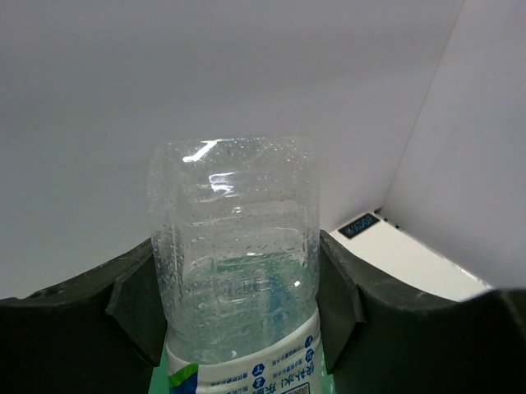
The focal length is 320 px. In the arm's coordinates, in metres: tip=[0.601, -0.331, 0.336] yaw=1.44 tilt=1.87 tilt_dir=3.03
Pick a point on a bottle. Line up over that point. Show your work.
Bottle: pixel (233, 201)
Where the gripper would land: (245, 236)
Gap right in the picture ≈ -0.007 m
Gap up in the picture ≈ 0.007 m
Picture right, in the arm's axes = (cos(yaw), sin(yaw)) = (cos(1.44), sin(1.44)) = (0.130, 0.991)
Picture up, in the arm's axes = (-sin(yaw), cos(yaw)) = (-0.991, 0.130)
Move = gap right × picture right + gap up × picture up = -0.007 × (0.130, 0.991) + 0.007 × (-0.991, 0.130) = (-0.008, -0.006) m
Goal = tip + move = (0.601, -0.331) + (-0.008, -0.006) = (0.593, -0.337) m
Length of the move = √((-0.008)² + (-0.006)²) = 0.010 m
Lined up already (within 0.02 m)? 0.010 < 0.02, so yes
